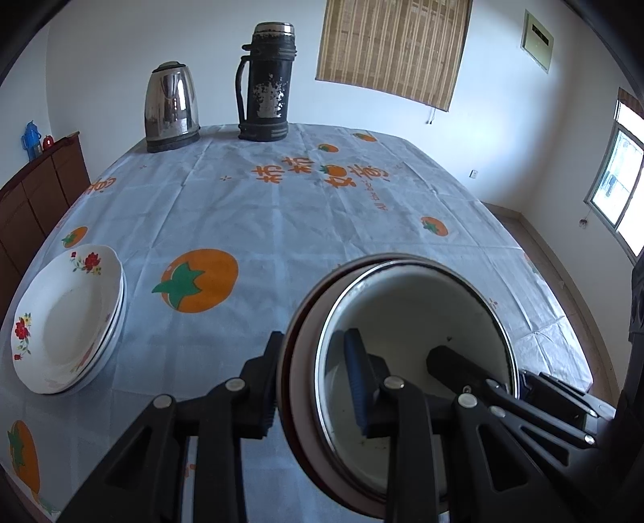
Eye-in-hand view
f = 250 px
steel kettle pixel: 171,107
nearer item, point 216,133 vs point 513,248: point 513,248
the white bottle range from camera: not in the image
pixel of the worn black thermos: 267,82
